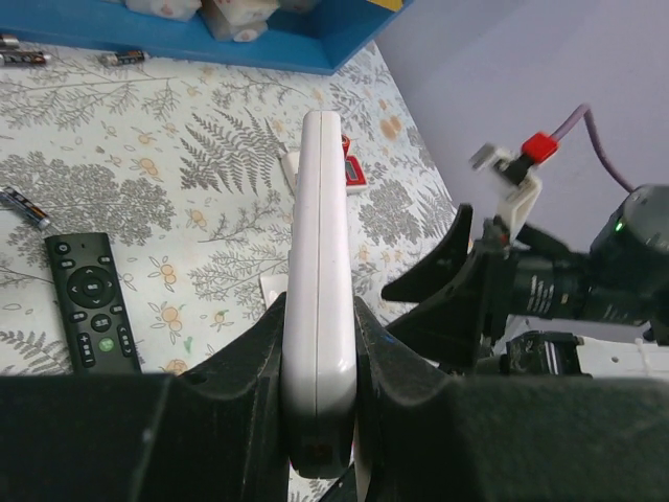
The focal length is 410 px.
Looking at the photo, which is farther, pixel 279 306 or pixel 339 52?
pixel 339 52

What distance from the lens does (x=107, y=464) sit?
0.030 m

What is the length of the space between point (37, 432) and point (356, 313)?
0.101 m

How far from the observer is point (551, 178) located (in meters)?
0.690

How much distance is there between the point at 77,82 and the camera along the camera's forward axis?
331 mm

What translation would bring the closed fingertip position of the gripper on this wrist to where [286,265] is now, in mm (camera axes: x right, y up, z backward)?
(-39, 8, -270)

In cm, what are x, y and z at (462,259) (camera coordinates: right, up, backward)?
(12.8, -0.5, -38.4)

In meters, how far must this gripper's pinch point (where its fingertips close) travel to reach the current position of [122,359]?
0.188

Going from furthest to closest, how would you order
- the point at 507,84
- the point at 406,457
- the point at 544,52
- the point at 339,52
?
the point at 507,84 → the point at 544,52 → the point at 339,52 → the point at 406,457

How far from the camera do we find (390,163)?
0.641 m

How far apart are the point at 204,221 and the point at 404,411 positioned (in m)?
0.341

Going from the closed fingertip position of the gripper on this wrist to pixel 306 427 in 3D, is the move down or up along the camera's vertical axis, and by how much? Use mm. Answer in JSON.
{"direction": "down", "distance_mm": 18}

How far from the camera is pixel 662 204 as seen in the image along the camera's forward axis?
25.5 centimetres

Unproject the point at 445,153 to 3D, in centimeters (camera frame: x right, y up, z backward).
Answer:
(23.0, 19.6, -78.8)

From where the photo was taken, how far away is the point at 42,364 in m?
0.250

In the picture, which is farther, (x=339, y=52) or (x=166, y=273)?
(x=339, y=52)

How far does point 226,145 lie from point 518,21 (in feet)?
1.810

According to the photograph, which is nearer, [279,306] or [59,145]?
[279,306]

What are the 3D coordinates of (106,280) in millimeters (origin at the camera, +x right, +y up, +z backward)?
(-151, -18, -279)

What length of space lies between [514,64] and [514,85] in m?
0.033

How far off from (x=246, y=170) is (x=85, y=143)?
0.495 ft

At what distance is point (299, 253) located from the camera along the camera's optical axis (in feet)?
0.360

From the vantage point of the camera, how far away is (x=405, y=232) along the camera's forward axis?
1.965 ft

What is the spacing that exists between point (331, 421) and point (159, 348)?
0.828ft

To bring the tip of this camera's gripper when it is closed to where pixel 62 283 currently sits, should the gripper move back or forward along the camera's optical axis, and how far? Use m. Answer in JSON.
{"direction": "forward", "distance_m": 0.113}

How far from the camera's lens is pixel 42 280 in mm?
266

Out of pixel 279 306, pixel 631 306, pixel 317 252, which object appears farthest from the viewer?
pixel 631 306
